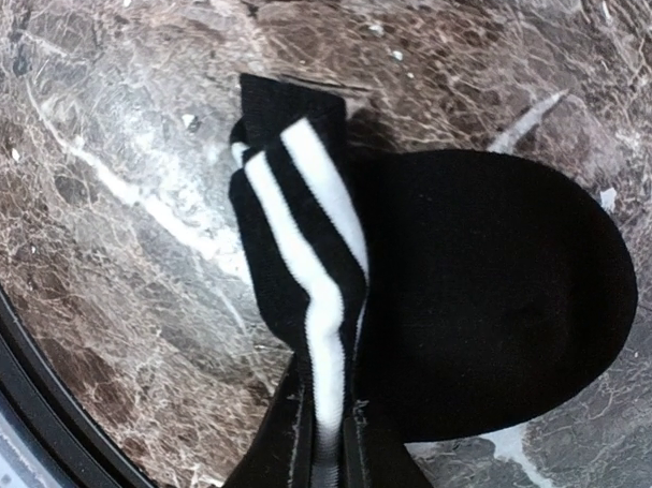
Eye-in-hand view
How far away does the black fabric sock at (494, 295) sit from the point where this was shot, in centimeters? 8.4 cm
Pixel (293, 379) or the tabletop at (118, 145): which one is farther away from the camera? The tabletop at (118, 145)
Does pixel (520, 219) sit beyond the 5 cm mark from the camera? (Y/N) Y
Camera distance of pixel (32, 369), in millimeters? 104 mm
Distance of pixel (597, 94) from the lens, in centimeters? 7.7 cm
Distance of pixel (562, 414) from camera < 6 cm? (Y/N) N
